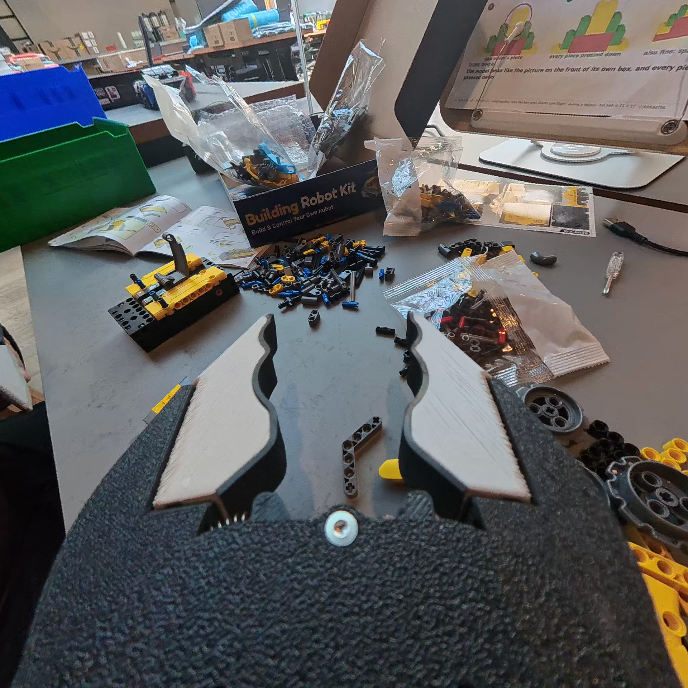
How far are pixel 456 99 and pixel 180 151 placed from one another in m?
0.65

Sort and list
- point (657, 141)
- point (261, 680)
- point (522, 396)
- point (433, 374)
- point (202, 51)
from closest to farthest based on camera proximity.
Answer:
point (261, 680) < point (433, 374) < point (522, 396) < point (657, 141) < point (202, 51)

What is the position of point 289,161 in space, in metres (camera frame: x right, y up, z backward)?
(-0.077, 0.260, -0.410)

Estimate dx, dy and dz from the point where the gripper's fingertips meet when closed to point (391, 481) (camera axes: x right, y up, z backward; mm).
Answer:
(28, -94, -15)

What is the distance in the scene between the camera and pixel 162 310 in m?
0.25

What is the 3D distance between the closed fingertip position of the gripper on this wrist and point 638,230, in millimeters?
350

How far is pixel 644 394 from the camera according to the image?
183mm

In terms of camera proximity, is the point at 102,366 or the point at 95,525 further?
the point at 102,366

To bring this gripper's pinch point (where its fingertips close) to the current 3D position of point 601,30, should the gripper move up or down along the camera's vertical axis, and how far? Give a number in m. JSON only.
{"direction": "up", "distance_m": 0.311}

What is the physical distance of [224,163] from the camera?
41.3 cm

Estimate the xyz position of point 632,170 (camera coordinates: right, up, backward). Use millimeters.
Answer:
(375, 225, -375)

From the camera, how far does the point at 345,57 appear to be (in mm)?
518

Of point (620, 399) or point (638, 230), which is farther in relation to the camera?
point (638, 230)

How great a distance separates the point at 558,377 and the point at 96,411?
1.114 ft

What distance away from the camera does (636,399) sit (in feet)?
0.60

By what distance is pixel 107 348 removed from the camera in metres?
0.27

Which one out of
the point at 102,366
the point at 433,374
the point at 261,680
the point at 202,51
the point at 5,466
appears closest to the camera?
the point at 261,680

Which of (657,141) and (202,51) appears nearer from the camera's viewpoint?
(657,141)

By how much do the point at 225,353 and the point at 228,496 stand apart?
0.05 metres

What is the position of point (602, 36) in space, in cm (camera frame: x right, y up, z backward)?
(26.8, 31.9, -29.9)

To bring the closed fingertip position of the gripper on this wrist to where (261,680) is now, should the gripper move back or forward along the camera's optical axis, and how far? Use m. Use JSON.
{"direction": "back", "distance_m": 0.116}

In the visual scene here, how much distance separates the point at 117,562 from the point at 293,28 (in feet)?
12.57

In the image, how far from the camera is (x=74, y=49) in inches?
162.35

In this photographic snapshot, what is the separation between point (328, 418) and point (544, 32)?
19.15 inches

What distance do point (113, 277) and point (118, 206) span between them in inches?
10.24

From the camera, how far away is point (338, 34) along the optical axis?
495 millimetres

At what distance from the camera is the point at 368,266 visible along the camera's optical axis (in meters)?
0.30
